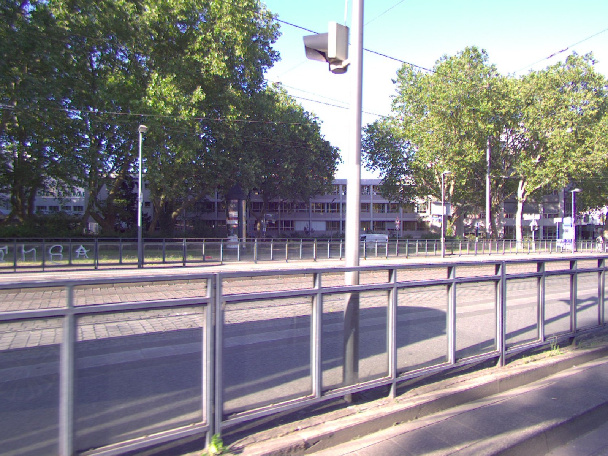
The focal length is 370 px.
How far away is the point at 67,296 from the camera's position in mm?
8039

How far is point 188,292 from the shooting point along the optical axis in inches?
347

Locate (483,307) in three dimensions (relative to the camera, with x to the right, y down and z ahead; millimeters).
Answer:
(2890, 1240, 6179)

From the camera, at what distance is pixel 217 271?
11.2 metres

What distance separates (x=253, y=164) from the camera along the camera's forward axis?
26730mm

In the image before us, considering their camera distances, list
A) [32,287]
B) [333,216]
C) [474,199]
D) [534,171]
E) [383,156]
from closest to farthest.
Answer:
[32,287] < [534,171] < [383,156] < [474,199] < [333,216]

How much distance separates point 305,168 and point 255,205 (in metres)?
41.6

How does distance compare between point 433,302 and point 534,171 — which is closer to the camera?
point 433,302

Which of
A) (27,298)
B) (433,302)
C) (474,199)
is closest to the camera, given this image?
(433,302)

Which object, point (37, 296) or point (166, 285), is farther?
point (166, 285)

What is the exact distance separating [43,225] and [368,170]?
32653 mm

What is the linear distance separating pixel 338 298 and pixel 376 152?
36.1m

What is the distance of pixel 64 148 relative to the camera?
81.6ft

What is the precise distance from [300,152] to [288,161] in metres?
2.72

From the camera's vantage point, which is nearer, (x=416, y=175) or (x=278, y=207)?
(x=416, y=175)

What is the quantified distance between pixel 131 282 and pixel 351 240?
875 centimetres

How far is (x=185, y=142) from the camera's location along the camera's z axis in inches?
807

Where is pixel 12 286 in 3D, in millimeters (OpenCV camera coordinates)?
(-6849, 1321, 8491)

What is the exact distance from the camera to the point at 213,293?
8881mm

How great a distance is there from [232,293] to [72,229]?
71.3ft

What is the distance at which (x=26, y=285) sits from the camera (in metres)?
8.63

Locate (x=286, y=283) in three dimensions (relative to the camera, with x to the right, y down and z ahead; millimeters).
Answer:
(-501, 1508, 10630)

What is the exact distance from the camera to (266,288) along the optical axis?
31.5ft
